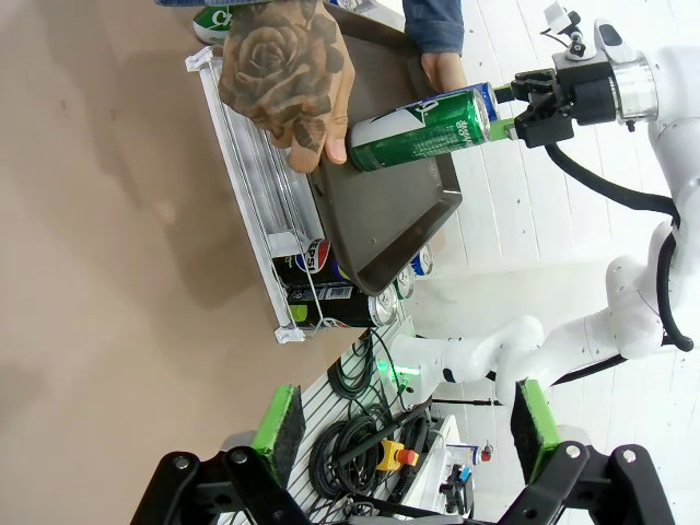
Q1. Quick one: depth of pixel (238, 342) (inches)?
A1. 17.7 inches, roughly.

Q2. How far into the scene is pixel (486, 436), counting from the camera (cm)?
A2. Around 217.0 centimetres.

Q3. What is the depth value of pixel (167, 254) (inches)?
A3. The depth is 15.0 inches.

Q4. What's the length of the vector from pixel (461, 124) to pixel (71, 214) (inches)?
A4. Roughly 14.3 inches in a straight line.

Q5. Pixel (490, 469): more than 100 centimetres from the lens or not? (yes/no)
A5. Yes

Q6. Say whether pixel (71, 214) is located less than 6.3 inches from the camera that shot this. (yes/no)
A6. No

